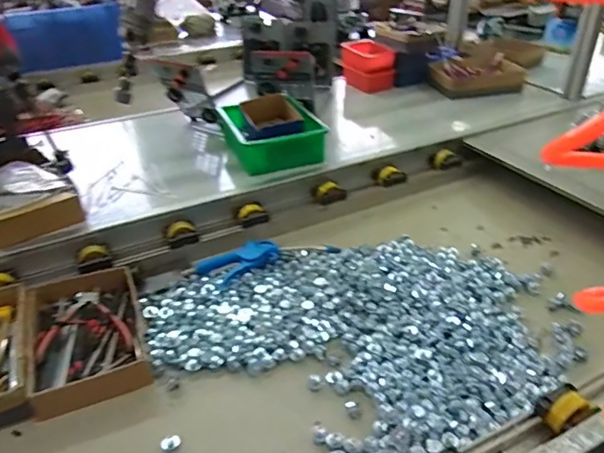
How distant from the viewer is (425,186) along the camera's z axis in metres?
0.971

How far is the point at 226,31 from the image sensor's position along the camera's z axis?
2.081 metres

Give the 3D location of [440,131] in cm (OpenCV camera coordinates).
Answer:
(32.6, -22.4, 112.4)

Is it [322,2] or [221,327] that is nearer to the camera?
[221,327]

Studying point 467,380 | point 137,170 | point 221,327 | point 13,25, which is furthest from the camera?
point 13,25

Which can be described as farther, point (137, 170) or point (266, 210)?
point (137, 170)

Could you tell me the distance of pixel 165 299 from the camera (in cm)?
75.1

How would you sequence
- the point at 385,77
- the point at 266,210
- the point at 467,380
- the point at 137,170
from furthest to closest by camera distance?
the point at 385,77 → the point at 137,170 → the point at 266,210 → the point at 467,380

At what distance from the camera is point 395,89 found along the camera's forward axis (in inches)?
51.78

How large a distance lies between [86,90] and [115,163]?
0.856 metres

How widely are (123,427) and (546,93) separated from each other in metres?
1.202

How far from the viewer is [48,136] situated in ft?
3.921

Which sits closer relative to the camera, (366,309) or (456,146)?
(366,309)

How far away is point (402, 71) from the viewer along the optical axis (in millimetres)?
1292

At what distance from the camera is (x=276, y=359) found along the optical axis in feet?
2.115

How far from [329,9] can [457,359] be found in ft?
4.502

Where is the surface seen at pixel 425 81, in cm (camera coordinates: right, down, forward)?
(34.2, -40.2, 132.6)

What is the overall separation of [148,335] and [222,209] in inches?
10.95

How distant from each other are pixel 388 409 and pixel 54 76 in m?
1.717

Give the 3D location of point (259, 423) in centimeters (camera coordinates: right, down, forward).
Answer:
(-5.2, 24.0, 58.2)

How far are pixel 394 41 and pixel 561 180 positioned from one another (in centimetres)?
61.3

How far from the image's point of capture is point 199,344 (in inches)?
26.31

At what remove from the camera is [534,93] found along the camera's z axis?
1.209 metres
